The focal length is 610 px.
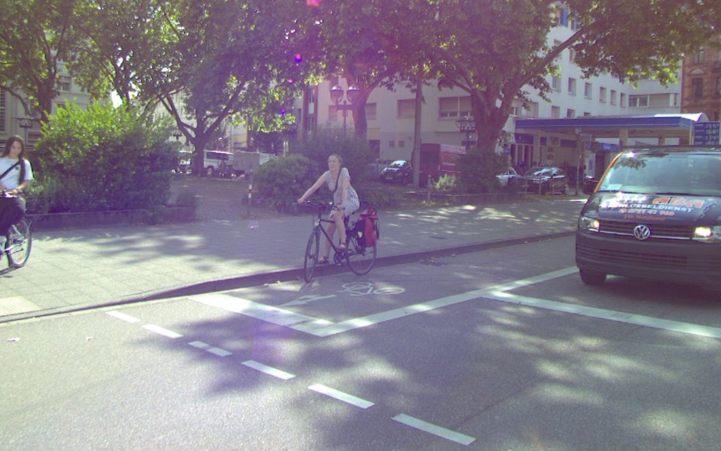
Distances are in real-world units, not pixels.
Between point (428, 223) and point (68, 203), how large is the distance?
8.50 meters

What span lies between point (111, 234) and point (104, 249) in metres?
1.43

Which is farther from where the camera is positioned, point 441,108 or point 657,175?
point 441,108

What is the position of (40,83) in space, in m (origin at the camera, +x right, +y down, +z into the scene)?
(-24.36, -10.35, 42.54)

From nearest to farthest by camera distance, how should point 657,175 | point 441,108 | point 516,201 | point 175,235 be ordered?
point 657,175
point 175,235
point 516,201
point 441,108

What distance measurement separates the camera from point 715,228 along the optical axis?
318 inches

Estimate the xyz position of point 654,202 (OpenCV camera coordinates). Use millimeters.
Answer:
(3688, -319, 8432)

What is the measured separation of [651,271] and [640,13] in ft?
73.7

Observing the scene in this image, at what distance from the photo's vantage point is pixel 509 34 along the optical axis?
1968cm

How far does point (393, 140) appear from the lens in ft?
174

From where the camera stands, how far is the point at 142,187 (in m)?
12.2

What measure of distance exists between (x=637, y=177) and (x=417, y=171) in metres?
22.8

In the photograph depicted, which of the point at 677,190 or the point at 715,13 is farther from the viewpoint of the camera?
the point at 715,13

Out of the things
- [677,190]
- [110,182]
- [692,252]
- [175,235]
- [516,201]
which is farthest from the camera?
[516,201]

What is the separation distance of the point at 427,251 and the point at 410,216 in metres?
5.60

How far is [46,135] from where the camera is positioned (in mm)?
11946

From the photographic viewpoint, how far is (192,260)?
8540 millimetres

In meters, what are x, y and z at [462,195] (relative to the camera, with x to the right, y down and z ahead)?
(3.54, -1.06, 22.41)

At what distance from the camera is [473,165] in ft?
82.6

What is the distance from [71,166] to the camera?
11.1 m

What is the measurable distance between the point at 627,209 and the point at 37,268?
7.67 m

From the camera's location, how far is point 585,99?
6071 centimetres

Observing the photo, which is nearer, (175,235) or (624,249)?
(624,249)
